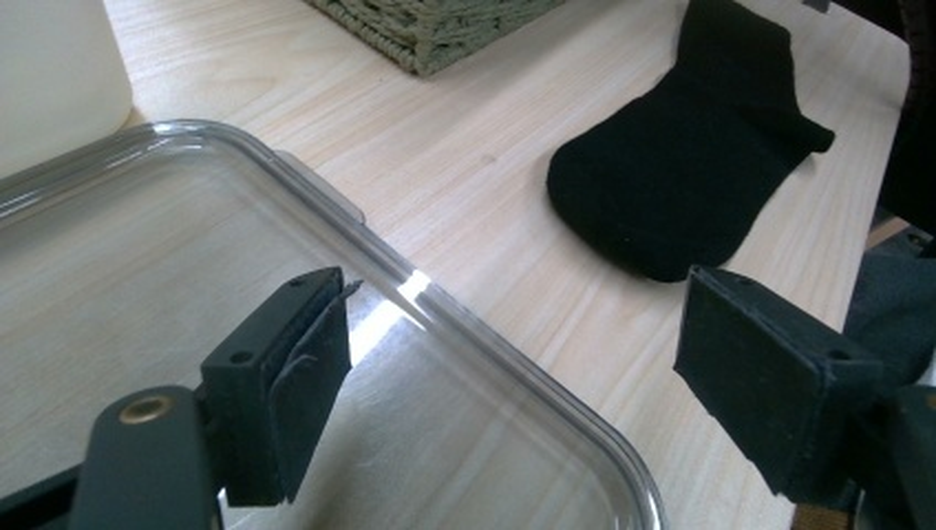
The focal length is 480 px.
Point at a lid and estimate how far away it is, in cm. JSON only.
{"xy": [160, 226], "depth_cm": 14.7}
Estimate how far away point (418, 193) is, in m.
0.179
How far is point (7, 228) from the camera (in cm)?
13.5
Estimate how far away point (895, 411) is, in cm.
6.0
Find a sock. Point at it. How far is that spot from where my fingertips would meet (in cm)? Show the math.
Where the fingertips would meet: at (509, 296), depth: about 11.4 cm
Sock: at (665, 182), depth: about 20.8 cm
Ahead = object depth - fingertip depth = 20.8 - 11.4 = 9.4 cm
Right of the fingertips: about 7.6 cm
Down from the fingertips: about -4.4 cm
Total distance = sqrt(ahead^2 + right^2 + down^2) = sqrt(9.4^2 + 7.6^2 + (-4.4)^2) = 12.9 cm
